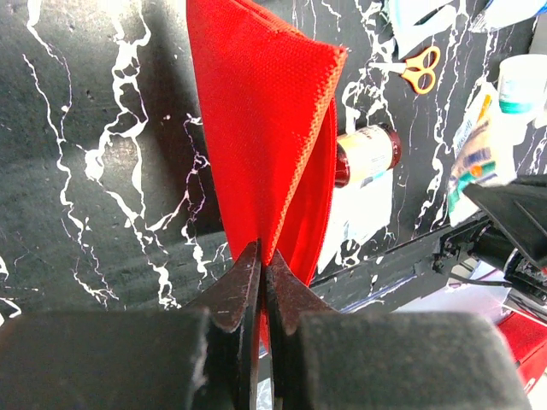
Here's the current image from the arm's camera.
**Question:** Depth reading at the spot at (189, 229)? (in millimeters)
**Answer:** About 274 mm

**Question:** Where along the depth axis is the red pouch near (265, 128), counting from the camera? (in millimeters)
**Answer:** About 107 mm

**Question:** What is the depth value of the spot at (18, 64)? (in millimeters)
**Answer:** About 179 mm

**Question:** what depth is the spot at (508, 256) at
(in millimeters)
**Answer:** About 480 mm

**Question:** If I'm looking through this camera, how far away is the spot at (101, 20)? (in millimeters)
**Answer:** About 188 mm

